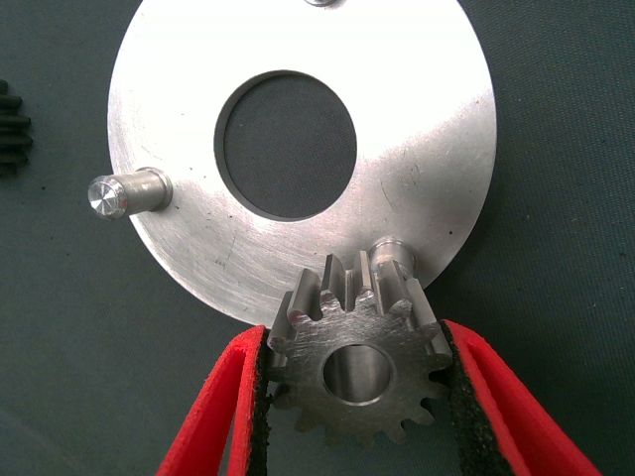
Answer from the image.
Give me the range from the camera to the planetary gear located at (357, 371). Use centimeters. 8.9 centimeters from the camera.
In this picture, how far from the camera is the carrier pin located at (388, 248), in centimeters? About 12.7 centimeters from the camera.
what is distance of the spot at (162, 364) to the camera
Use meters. The camera is 0.173 meters from the spot at (162, 364).
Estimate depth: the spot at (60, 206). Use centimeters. It's roughly 16.4 centimeters from the lens.
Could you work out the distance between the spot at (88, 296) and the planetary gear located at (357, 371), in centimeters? Just about 14.2 centimeters.
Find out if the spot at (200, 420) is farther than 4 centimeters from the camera Yes
